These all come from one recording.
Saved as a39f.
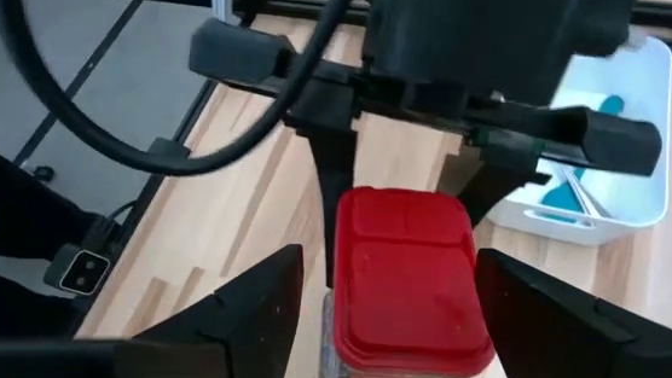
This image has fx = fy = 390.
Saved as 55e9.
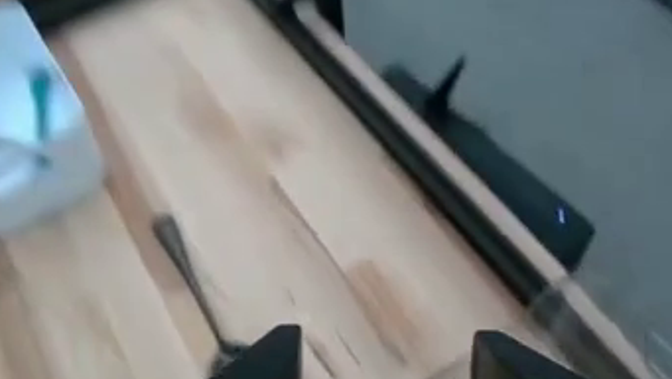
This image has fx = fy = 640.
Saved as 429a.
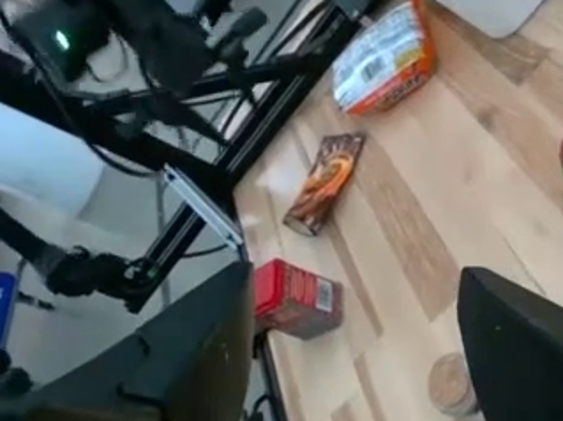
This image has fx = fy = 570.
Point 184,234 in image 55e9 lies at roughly 536 mm from the camera.
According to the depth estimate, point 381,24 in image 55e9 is 2046 mm from the camera.
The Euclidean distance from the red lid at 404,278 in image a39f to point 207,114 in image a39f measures 485 mm.
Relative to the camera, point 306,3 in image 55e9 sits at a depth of 675 mm.
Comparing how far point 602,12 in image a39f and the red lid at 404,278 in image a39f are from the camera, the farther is the red lid at 404,278 in image a39f.
